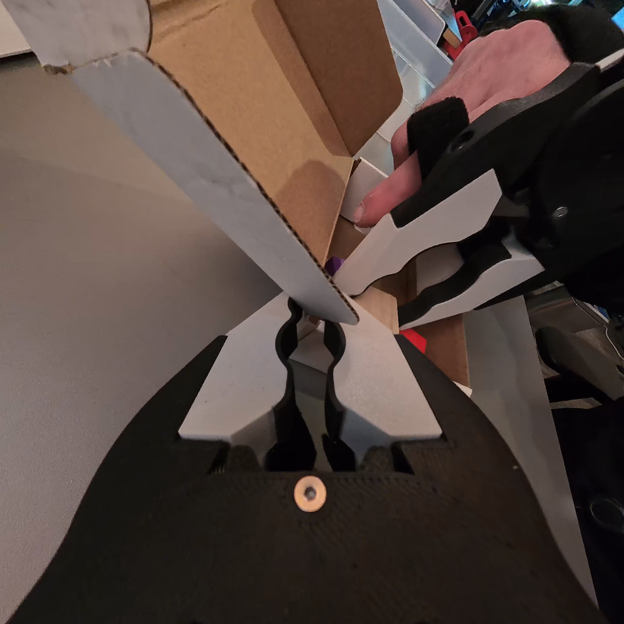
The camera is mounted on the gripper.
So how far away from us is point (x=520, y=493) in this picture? around 53 millimeters
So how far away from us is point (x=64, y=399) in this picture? around 110 millimeters
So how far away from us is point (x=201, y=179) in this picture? around 63 millimeters
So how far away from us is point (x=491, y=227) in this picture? around 149 millimeters
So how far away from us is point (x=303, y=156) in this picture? around 146 millimeters
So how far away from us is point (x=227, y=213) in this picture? around 71 millimeters
